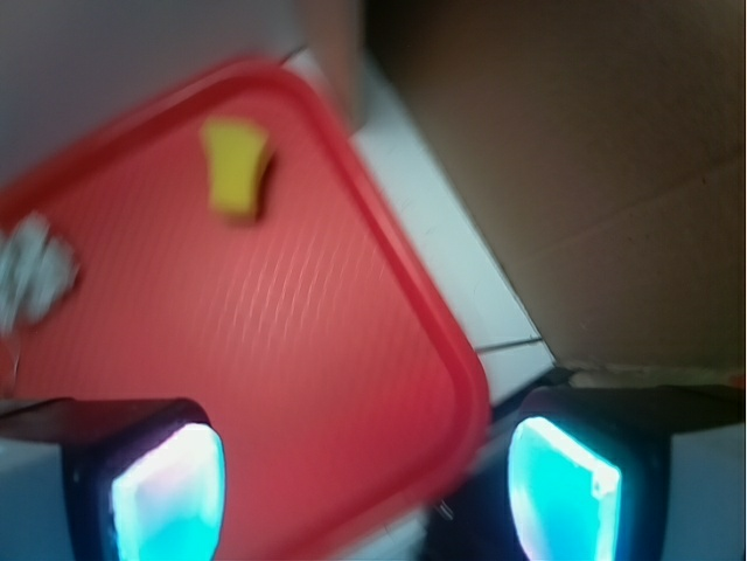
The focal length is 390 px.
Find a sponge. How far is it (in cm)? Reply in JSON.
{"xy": [235, 143], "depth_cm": 23.3}
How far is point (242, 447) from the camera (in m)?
0.238
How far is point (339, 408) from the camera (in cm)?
24.2
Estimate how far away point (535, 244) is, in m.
0.207
